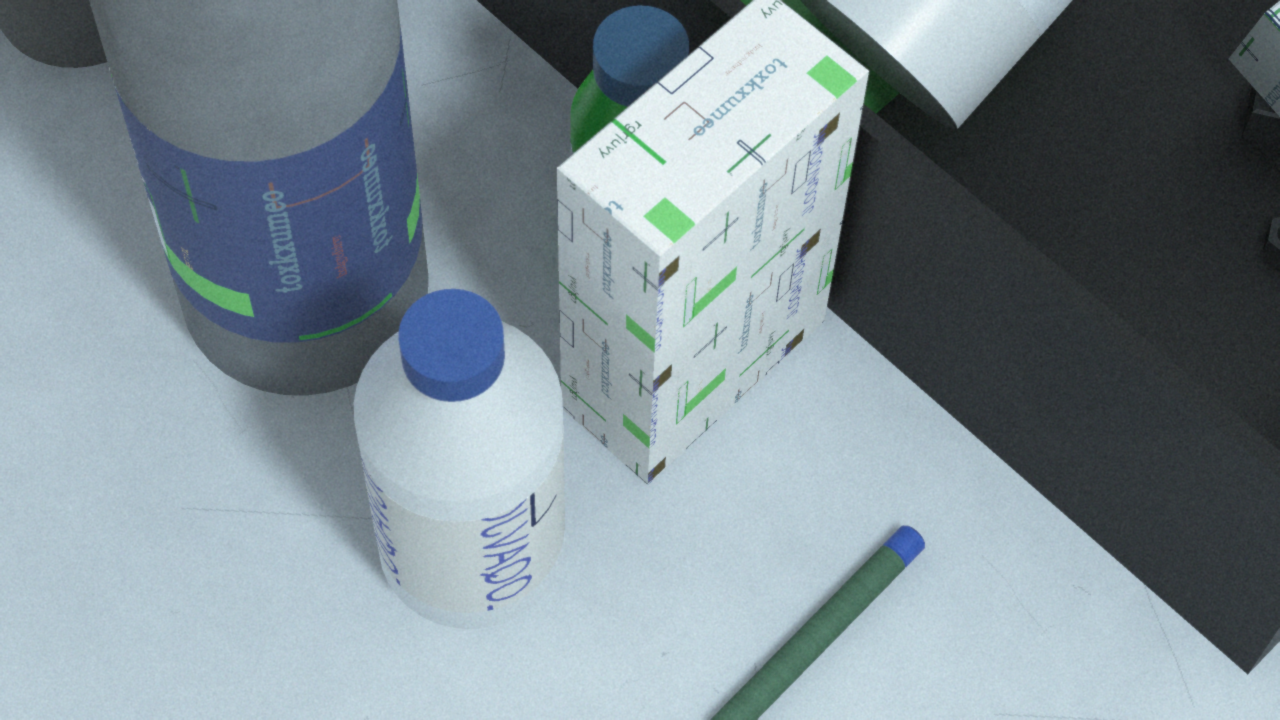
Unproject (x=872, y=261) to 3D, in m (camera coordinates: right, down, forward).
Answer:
(0.078, -0.033, 0.850)

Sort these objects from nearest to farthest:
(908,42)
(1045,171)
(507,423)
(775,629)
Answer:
1. (507,423)
2. (908,42)
3. (775,629)
4. (1045,171)

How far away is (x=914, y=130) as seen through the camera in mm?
932

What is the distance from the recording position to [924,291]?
0.84m

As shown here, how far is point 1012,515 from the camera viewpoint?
0.87 m

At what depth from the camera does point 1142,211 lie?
918mm

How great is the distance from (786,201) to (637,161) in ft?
0.20

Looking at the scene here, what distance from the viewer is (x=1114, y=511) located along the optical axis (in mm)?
836

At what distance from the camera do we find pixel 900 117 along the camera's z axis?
935 mm

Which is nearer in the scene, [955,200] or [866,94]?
[955,200]

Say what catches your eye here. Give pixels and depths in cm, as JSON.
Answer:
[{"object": "box", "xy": [704, 233], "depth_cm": 74.1}]

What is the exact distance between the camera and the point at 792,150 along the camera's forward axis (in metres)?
0.75

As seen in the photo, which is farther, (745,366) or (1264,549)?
(745,366)

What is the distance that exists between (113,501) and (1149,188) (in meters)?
0.39

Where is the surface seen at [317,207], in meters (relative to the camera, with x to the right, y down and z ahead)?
(-0.098, -0.047, 0.774)

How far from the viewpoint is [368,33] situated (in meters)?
0.72

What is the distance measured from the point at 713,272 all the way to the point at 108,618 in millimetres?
240
